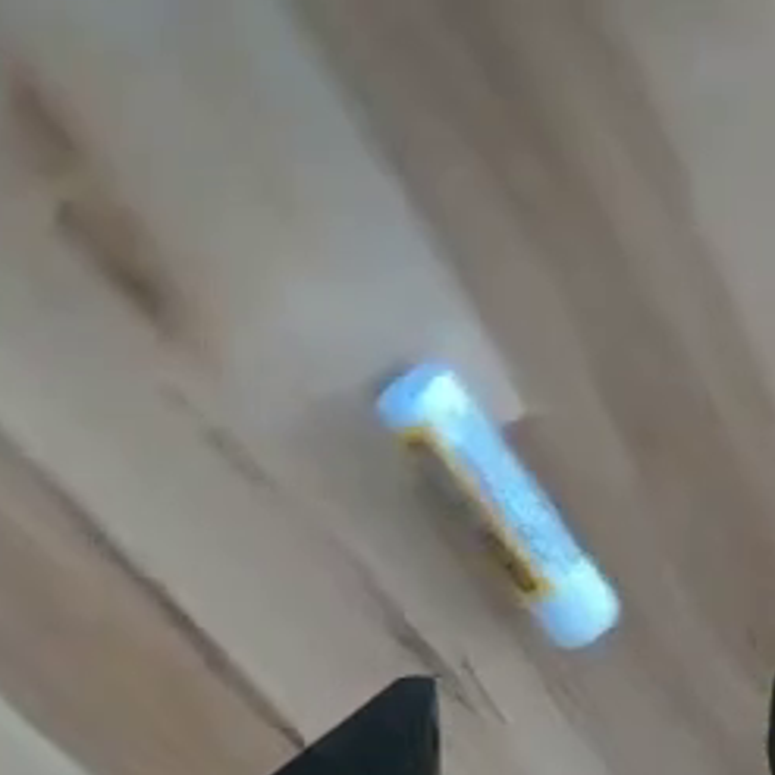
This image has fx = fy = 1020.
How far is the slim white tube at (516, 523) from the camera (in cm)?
23.7
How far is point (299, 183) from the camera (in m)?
0.194
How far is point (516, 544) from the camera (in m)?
0.226
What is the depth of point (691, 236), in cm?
22.1
